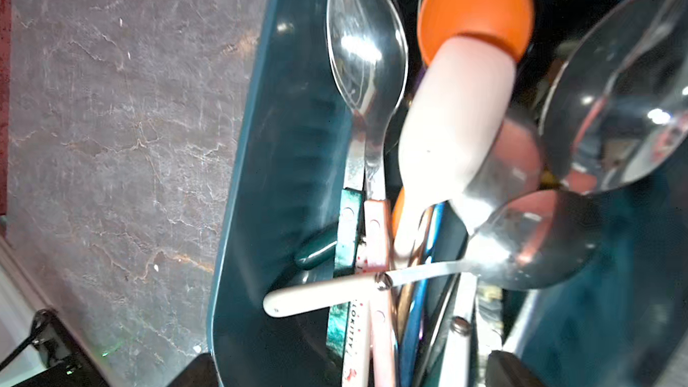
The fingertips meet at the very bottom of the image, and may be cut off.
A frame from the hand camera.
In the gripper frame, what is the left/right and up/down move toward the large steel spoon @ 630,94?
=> 8.8 cm right, 6.2 cm up.
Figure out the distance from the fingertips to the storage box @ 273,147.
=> 11.5 cm.
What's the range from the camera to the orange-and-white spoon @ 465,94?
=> 12.8 cm.
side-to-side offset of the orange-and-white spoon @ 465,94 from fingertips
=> 4.2 cm right.
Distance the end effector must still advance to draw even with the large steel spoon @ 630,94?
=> 4.7 cm.
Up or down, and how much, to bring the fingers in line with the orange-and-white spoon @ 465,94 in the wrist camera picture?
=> 5.7 cm up.
